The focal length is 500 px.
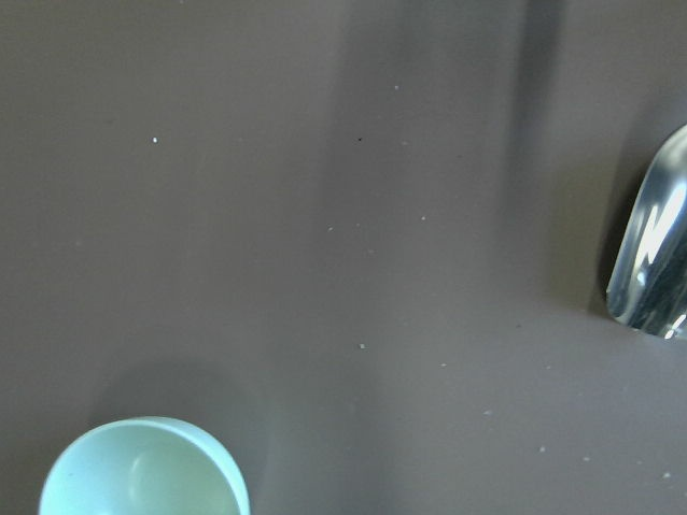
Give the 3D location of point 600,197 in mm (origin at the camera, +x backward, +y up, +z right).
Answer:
(-330, 40, 171)

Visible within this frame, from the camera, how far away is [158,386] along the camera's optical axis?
1.185 ft

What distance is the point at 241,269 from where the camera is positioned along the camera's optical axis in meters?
0.355

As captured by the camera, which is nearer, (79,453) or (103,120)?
(79,453)

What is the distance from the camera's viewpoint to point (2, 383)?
373 millimetres

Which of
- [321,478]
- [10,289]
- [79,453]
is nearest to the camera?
[79,453]

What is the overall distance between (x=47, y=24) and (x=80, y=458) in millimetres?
312

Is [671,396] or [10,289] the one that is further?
[10,289]

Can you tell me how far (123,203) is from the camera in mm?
363

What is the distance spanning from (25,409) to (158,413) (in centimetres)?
10.4

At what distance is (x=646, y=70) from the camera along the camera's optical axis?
327 mm

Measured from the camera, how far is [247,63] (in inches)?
13.94

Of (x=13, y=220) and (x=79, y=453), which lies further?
(x=13, y=220)

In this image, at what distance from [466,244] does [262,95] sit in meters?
0.178

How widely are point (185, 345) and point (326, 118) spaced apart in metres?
0.191

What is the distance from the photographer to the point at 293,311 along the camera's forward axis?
351 millimetres

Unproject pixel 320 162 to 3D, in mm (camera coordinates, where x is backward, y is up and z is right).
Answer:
(-349, 66, -16)

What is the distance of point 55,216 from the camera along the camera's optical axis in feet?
1.209

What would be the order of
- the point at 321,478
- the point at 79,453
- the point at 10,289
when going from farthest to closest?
the point at 10,289 > the point at 321,478 > the point at 79,453

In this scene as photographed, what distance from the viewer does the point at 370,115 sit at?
1.133 ft

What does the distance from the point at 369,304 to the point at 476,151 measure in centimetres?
12.8

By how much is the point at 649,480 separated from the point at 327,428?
217mm

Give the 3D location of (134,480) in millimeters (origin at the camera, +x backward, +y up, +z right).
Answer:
(-353, -158, -148)
